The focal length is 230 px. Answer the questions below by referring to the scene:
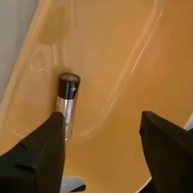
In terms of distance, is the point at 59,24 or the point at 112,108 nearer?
the point at 59,24

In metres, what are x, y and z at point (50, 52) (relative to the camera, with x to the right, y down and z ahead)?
(-0.029, -0.028, 0.146)

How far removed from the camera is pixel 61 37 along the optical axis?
14.5 cm

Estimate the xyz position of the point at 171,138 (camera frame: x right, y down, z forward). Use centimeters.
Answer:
(2.5, 1.4, 8.0)

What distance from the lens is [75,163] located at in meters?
0.179

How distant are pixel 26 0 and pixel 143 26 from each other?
0.086 m

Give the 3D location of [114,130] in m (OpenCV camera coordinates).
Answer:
(0.014, 0.027, 0.188)

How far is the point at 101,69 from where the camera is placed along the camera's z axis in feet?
0.563

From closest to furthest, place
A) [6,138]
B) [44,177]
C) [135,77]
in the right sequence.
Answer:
1. [44,177]
2. [6,138]
3. [135,77]

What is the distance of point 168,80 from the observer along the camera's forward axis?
0.164 metres

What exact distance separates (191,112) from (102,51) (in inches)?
2.80

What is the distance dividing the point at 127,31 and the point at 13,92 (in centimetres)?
8.9

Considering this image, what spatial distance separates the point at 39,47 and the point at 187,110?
102 mm

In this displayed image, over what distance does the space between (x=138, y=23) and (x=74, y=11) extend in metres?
0.052

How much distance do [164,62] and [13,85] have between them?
0.340ft

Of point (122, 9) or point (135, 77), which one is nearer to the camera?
point (122, 9)

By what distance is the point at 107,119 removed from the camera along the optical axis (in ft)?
0.633

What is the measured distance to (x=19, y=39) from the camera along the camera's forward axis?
0.446ft

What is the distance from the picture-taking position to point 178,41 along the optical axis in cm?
16.1

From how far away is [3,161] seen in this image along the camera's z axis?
6.2 centimetres

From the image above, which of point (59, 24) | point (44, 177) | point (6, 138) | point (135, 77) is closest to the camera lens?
point (44, 177)

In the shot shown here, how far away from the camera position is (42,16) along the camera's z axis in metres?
0.131

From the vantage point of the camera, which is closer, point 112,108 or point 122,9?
point 122,9
